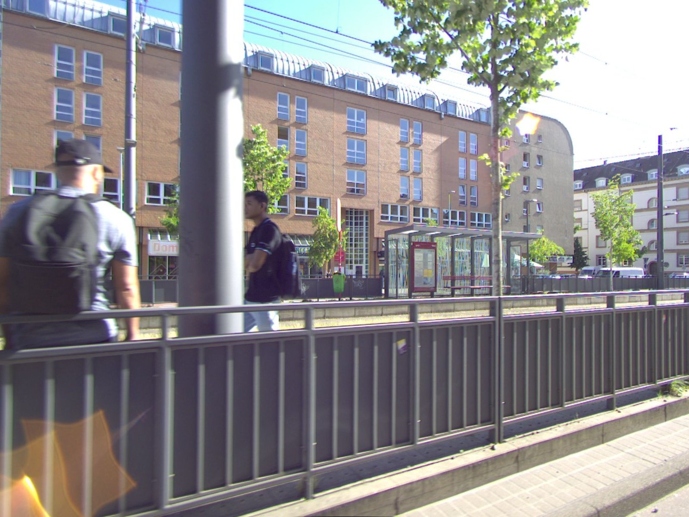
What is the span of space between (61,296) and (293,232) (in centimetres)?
195

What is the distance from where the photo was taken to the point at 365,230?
41.9 m

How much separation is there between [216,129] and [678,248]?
7871 centimetres

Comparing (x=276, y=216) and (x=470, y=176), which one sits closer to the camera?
(x=276, y=216)

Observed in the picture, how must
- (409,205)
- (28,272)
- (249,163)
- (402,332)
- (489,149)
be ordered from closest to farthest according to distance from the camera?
1. (28,272)
2. (489,149)
3. (402,332)
4. (249,163)
5. (409,205)

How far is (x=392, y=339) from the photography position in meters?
8.25

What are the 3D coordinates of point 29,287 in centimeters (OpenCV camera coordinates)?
(-115, 10, 156)

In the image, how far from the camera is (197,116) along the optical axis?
2.15 metres

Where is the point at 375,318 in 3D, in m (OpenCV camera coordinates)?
(0.86, 1.59, 11.61)

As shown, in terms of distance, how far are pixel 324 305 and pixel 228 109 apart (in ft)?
3.62

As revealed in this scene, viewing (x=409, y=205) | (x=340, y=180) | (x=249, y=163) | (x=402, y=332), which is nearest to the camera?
(x=402, y=332)

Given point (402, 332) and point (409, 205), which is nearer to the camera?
point (402, 332)

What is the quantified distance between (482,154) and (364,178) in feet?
119

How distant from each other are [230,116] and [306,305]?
3.43ft

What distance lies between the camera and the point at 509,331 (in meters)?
2.95

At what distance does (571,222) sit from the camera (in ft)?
198

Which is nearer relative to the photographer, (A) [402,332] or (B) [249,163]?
(A) [402,332]

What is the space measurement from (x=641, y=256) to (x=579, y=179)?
16.4 m

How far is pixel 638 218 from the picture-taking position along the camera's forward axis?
219 ft

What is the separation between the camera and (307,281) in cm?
341

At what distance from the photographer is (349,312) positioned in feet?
41.9

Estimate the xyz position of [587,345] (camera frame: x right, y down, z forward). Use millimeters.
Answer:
(1994, 687, 3457)

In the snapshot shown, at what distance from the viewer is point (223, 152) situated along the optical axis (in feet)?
7.28
